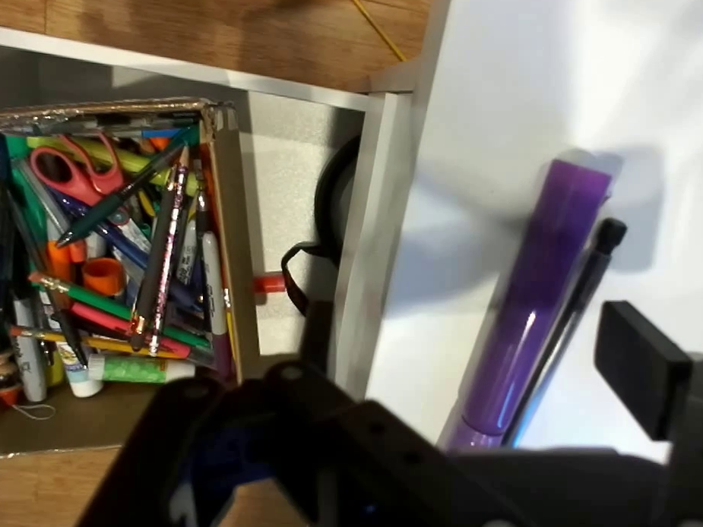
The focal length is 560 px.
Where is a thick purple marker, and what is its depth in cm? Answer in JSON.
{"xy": [574, 187], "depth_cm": 18.0}
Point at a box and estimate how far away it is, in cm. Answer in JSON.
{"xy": [91, 423], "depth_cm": 42.8}
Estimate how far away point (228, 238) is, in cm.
40.2
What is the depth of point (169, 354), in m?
0.452
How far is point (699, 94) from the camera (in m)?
0.184
